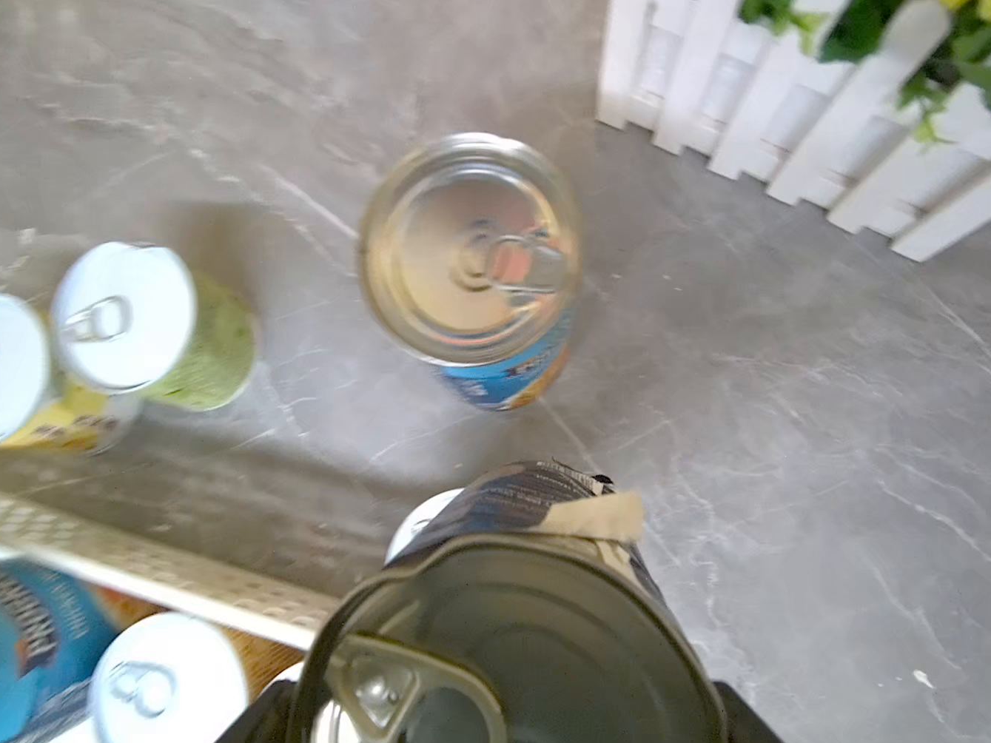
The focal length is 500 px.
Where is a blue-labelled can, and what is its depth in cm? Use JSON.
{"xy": [468, 251], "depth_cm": 19.2}
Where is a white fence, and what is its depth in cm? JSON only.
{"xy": [789, 119], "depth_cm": 24.8}
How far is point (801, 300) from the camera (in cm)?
28.7
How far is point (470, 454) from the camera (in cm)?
29.4
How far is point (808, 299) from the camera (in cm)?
28.7
